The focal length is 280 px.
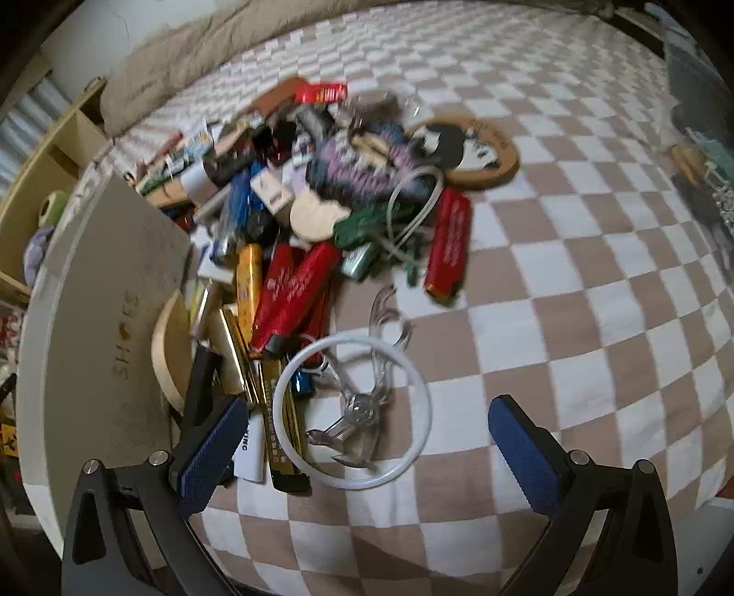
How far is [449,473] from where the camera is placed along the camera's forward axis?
120 millimetres

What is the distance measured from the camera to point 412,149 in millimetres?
185

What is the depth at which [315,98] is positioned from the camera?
28.1 cm

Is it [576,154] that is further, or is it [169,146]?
[169,146]

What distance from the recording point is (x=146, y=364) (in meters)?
0.16

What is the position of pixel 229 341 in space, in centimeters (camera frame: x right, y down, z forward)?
(-8.9, 2.7, 16.7)

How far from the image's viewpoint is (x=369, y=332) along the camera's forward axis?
16.5 cm

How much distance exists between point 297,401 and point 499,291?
0.445 feet

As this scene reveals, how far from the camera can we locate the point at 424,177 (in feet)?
0.58

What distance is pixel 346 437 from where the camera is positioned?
5.54 inches

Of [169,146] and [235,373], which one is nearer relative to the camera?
[235,373]

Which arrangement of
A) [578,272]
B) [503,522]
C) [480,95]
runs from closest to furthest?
1. [503,522]
2. [578,272]
3. [480,95]

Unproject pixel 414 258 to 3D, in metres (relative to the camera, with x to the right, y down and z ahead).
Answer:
(0.029, -0.024, 0.170)

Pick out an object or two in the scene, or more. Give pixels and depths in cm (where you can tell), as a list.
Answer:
- white ring (425, 403)
- clear plastic clip (361, 408)
- round wooden plaque (496, 160): 18.1 cm

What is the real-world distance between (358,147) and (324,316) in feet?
0.38

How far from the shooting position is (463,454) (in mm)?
122

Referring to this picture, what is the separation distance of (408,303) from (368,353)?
3.7cm

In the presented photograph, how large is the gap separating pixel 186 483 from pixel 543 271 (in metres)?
0.19
